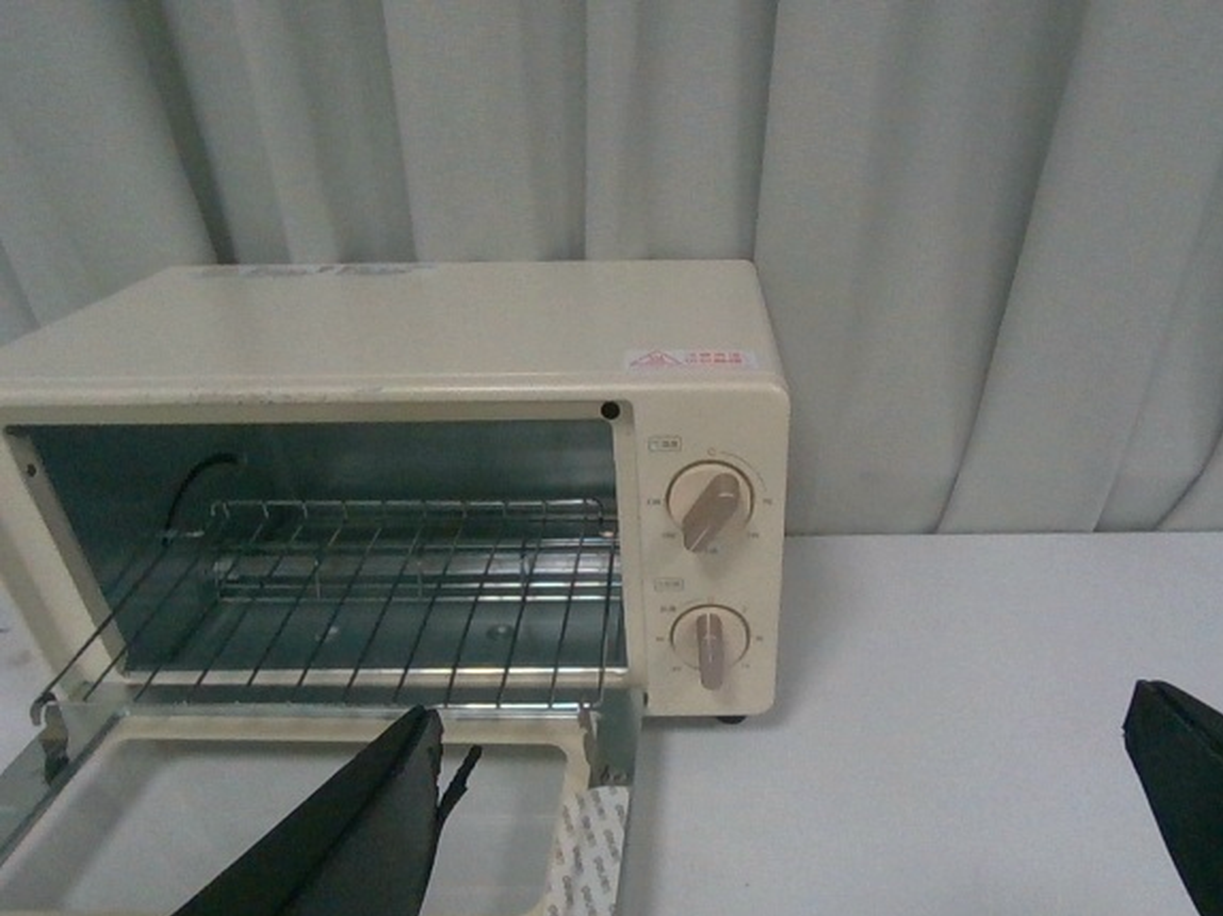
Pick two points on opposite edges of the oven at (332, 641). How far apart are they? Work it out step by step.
Physical span: about 31.7 cm
Edges: (33, 641), (774, 641)
Span in the image = 774 - 33 = 741 px
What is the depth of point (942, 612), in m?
0.534
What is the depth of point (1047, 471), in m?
0.532
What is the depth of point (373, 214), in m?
0.464
